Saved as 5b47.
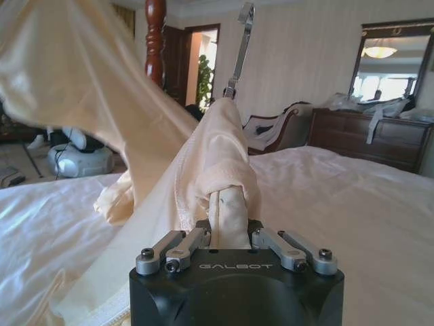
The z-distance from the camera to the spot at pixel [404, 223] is 72 centimetres.
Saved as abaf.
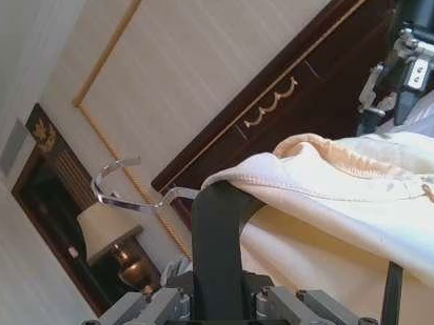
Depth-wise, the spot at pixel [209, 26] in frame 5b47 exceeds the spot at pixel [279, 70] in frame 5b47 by 86 centimetres.
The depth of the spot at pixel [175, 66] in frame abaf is 230 centimetres.
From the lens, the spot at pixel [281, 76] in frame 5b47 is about 395 centimetres away.
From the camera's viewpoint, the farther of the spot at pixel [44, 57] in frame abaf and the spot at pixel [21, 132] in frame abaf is the spot at pixel [21, 132] in frame abaf.
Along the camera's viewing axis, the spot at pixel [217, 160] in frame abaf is 227 centimetres out.
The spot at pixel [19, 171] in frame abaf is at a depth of 362 centimetres.
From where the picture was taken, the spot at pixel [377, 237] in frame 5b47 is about 63 centimetres away.
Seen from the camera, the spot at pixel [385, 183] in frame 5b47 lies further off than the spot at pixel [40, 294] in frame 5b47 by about 77 centimetres.
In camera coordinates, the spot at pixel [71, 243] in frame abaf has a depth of 379 centimetres.
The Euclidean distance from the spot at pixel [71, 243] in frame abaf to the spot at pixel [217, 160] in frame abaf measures 219 centimetres.
